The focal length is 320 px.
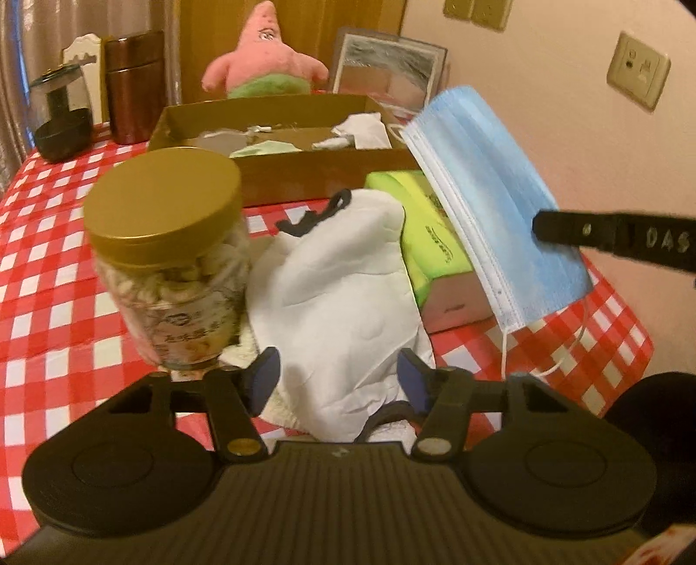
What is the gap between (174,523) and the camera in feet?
0.117

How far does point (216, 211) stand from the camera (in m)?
0.130

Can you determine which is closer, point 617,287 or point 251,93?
point 617,287

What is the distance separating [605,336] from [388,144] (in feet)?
1.165

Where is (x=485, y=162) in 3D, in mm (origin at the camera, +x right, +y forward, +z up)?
(87, 173, 69)

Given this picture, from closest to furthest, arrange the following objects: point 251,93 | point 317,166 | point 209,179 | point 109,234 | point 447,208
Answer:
point 109,234 → point 209,179 → point 447,208 → point 317,166 → point 251,93

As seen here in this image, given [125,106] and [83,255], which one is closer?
[83,255]

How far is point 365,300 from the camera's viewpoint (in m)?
0.186

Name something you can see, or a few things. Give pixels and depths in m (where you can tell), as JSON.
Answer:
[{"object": "gold screw lid", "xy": [167, 265], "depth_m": 0.126}, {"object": "shallow brown cardboard tray", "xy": [304, 173], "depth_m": 0.315}, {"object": "lime-green tissue box", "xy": [430, 243], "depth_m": 0.204}, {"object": "red-and-white checked tablecloth", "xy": [47, 313]}, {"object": "black drawstring", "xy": [310, 221]}]

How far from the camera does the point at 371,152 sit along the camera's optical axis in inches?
12.53

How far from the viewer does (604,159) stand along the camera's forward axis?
29.6 centimetres

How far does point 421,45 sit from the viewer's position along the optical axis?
1.527 ft

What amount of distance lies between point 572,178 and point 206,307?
0.466 m

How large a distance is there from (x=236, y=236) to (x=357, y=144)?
25.3cm

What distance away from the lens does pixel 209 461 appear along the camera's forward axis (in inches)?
2.07

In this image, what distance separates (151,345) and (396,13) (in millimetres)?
754

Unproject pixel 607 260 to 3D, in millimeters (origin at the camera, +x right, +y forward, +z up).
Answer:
(358, 325, 22)

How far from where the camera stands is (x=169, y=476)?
46 mm
